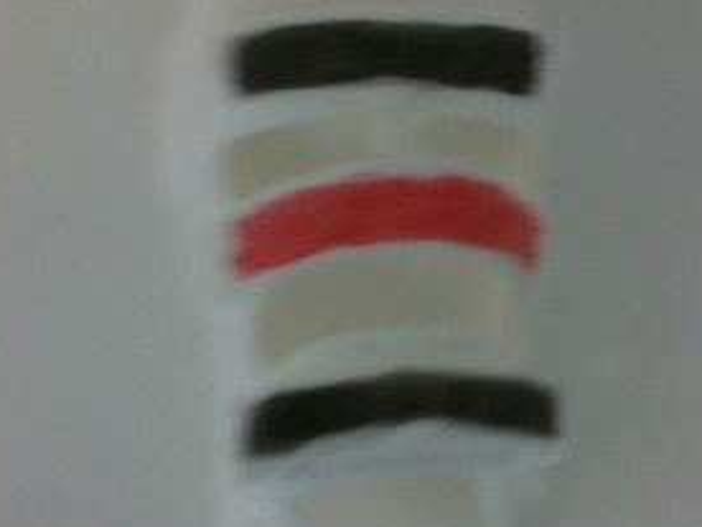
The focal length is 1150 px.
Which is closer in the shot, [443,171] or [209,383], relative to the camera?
[443,171]

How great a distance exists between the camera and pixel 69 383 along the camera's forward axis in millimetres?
184

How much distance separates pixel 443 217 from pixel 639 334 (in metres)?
0.073

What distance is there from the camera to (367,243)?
0.468 ft

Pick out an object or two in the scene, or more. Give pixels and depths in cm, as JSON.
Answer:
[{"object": "shoe", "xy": [377, 301], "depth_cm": 14.3}]

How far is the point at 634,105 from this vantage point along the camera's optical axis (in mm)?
194

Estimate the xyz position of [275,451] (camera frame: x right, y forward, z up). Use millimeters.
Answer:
(-9, 144, -24)

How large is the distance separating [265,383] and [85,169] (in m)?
0.054

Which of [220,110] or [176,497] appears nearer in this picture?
[220,110]

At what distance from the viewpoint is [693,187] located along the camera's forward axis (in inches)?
7.81

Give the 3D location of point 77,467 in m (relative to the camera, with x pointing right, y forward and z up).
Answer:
(-0.045, 0.186, -0.033)

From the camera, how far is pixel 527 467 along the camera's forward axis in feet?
0.506

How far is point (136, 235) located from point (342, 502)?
5.8cm

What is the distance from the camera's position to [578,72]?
0.191 metres

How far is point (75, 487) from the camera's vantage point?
18.7 centimetres

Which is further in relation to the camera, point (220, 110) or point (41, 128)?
point (41, 128)

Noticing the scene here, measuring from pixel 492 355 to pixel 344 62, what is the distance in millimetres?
42

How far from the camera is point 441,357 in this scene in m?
0.143
